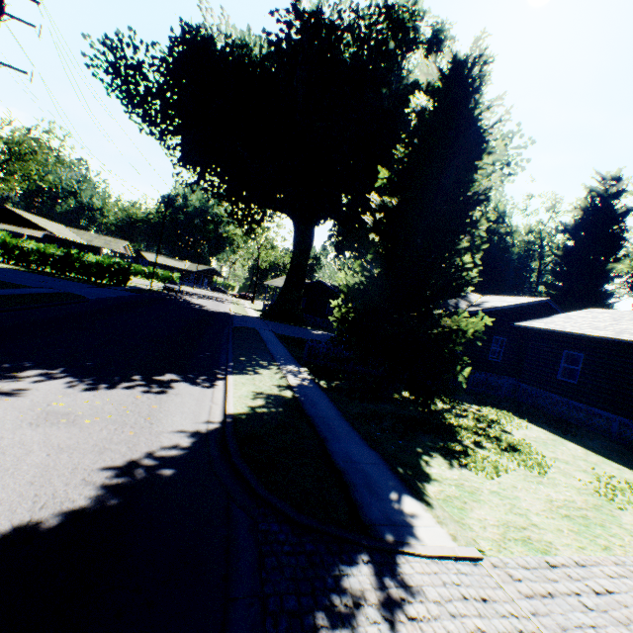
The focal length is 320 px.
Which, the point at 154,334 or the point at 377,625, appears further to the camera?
the point at 154,334

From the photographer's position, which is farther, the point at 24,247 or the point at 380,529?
the point at 24,247

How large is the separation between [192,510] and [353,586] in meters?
2.19

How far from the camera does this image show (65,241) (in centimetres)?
4956

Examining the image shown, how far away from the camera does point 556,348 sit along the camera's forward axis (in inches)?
695

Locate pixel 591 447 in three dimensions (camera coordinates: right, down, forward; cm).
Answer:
(1057, 503, 1214)

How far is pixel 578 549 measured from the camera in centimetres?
531

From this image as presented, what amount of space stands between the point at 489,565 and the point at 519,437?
7.91m

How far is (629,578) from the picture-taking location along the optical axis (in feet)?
15.9

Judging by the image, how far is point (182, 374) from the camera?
32.2 feet

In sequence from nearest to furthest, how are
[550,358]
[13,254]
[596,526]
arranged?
[596,526]
[550,358]
[13,254]

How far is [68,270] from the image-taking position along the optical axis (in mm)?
35250

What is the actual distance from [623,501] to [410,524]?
22.4ft

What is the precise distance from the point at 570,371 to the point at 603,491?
15053 millimetres

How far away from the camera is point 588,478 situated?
877 cm

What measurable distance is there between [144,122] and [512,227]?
4456 cm

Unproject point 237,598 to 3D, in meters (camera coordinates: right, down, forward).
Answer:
(-0.78, 2.79, 3.13)

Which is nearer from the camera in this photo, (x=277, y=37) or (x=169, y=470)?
(x=169, y=470)

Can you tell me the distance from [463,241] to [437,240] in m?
0.87

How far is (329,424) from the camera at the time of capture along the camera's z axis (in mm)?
8094

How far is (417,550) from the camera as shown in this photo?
14.0 feet

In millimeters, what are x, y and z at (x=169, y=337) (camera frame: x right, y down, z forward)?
(-6823, 988, 14703)

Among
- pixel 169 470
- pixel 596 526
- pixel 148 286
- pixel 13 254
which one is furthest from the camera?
pixel 148 286
